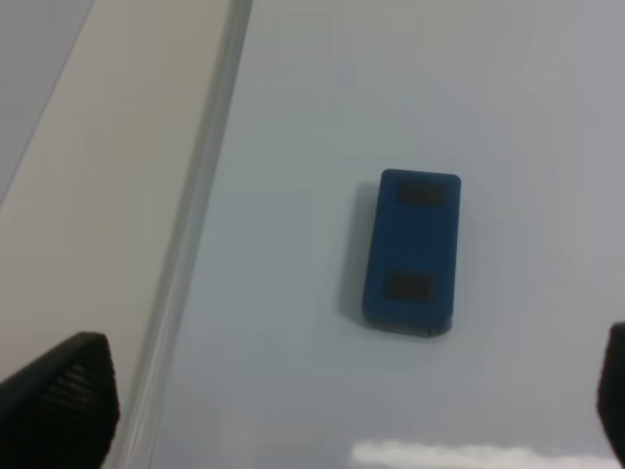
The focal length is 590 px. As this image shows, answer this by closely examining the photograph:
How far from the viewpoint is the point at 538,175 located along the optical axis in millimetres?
416

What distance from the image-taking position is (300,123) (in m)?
0.453

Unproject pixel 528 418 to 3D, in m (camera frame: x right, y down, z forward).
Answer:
(0.118, 0.101, 0.335)

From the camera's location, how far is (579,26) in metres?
0.485

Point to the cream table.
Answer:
(89,195)

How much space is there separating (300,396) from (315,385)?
0.011 metres

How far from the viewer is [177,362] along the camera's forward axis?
37.0 cm

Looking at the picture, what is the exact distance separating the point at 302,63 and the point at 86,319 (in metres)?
0.256

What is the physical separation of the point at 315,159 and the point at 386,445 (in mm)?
206

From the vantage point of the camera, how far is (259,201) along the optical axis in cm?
42.4

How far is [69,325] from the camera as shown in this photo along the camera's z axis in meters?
0.388

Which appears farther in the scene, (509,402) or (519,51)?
(519,51)

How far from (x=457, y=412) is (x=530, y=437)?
40 mm

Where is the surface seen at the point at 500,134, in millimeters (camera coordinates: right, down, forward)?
(133, -76, 434)

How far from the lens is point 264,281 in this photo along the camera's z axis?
0.395 metres

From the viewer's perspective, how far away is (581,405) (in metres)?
0.339
